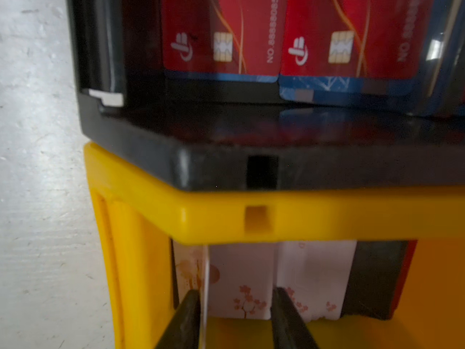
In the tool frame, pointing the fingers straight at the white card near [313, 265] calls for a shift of 4.1 cm right and 2.0 cm down.
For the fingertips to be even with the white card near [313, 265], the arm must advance 3.7 cm.
